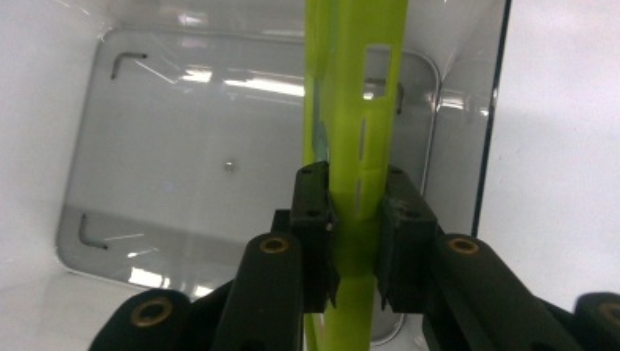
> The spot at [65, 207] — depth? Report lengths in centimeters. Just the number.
22.8
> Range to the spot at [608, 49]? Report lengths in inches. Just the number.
7.0
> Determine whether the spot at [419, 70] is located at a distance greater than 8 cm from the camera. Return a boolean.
true
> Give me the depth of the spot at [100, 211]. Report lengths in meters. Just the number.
0.223
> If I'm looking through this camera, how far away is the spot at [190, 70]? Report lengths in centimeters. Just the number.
21.9
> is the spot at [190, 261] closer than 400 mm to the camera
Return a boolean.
true
